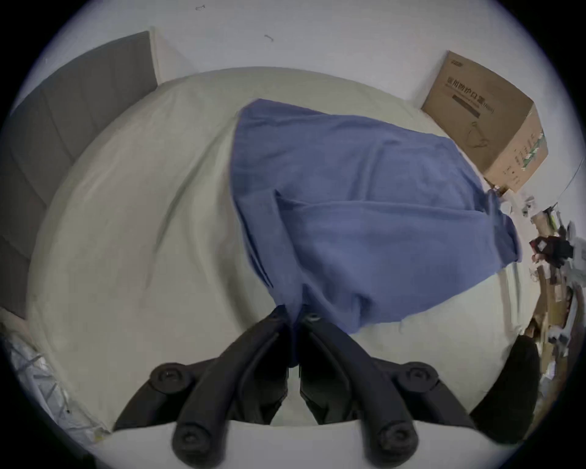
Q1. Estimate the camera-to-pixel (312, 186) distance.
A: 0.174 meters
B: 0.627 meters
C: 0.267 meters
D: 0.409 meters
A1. A

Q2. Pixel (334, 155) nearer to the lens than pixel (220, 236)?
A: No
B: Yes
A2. A

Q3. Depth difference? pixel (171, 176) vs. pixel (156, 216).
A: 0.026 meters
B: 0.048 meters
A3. A

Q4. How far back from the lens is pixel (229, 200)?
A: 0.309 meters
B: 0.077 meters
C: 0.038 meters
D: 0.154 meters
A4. D

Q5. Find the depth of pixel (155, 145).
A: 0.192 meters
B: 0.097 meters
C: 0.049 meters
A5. A

